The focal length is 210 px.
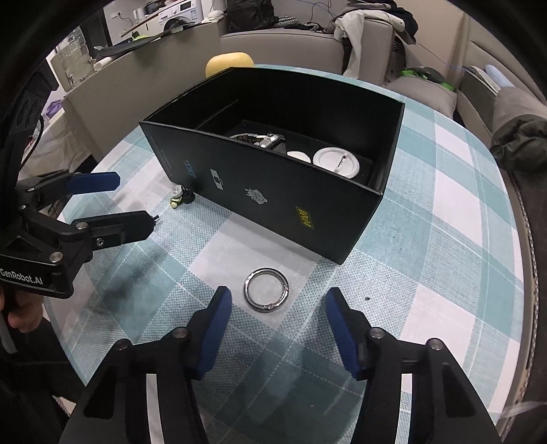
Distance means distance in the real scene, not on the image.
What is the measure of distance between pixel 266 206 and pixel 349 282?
0.072 meters

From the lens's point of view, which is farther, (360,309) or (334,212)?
(360,309)

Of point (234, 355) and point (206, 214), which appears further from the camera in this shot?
point (206, 214)

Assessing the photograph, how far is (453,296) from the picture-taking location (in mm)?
117

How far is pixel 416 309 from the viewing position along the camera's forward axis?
117 millimetres

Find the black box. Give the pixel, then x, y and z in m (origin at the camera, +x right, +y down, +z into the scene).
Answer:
(274, 191), at (-0.003, -0.023, 0.107)

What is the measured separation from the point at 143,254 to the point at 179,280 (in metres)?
0.043

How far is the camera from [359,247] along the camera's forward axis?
0.461ft

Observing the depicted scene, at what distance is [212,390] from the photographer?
9.8 centimetres

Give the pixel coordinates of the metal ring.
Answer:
[267, 289]

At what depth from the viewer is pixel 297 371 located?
10.4 cm

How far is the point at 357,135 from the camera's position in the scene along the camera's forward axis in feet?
0.544

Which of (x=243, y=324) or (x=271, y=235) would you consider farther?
(x=271, y=235)

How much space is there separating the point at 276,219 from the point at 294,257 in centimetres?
2.8

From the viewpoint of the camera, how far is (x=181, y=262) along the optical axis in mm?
139

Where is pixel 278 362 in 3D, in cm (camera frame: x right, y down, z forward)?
(-0.1, 7.3, 10.7)

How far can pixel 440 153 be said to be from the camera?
198mm

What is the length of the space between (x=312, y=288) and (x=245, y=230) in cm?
6.2

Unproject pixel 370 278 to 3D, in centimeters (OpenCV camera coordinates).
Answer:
(6.0, 2.8, 13.0)
